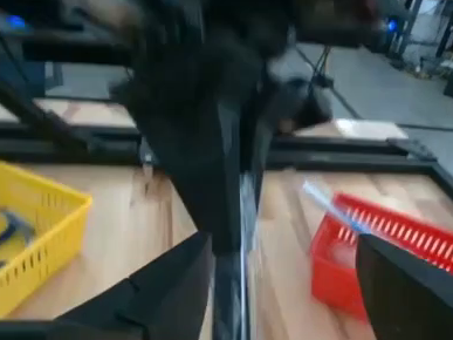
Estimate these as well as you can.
[request] How far does the hand need to go straight ahead to be even with the red basket near column 450, row 251? A rough figure will do. Tell me briefly.
[reply] The red basket near column 450, row 251 is 23 cm ahead.
[request] From the wrist camera, does the red basket near column 450, row 251 show up left or right of the gripper? Tell me briefly.
[reply] Right, as far as I can tell.
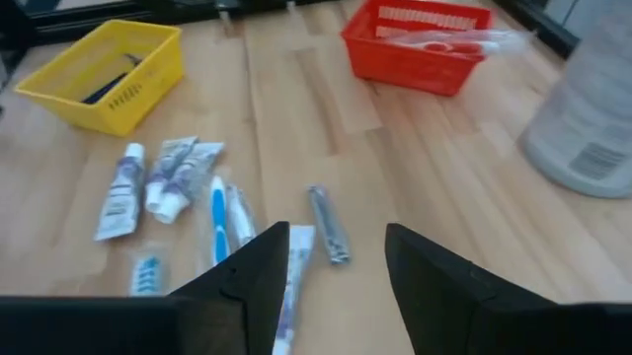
[request] How far does the hand need to go straight ahead to be even with the toothbrush near column 218, row 211? A rough figure will do. Tell me briefly.
[reply] The toothbrush near column 218, row 211 is 15 cm ahead.
[request] From the wrist camera, does the tube near column 121, row 206 show up left or right of the gripper? Tell me briefly.
[reply] Left, as far as I can tell.
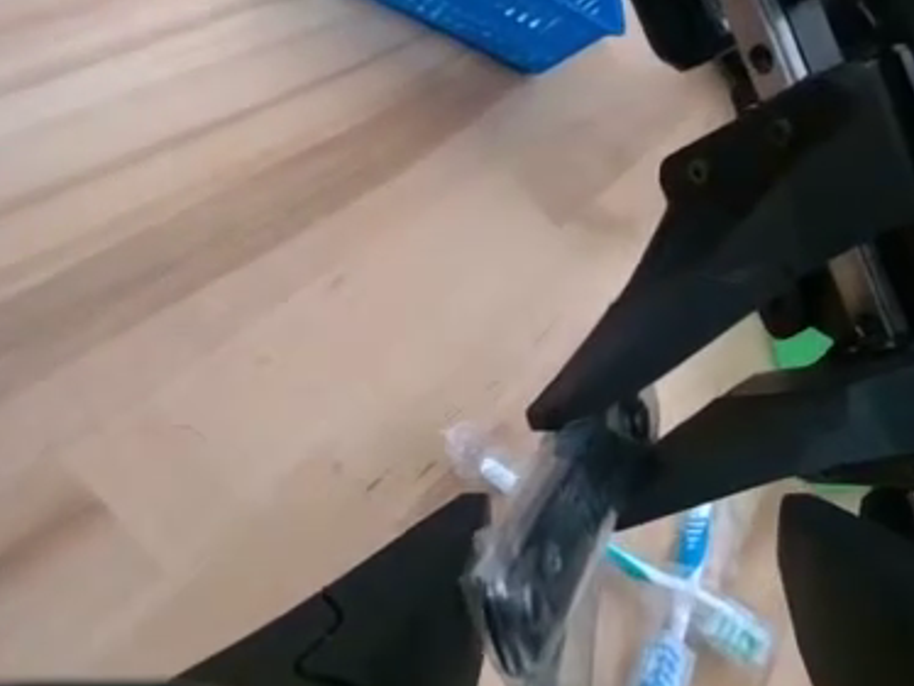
[request] How far does the hand need to go straight ahead to be even with the blue basket near column 526, row 3? A rough figure will do. Tell me briefly.
[reply] The blue basket near column 526, row 3 is 32 cm ahead.
[request] From the wrist camera, does the blue basket near column 526, row 3 show up left or right of the gripper? Tell me briefly.
[reply] Left, as far as I can tell.
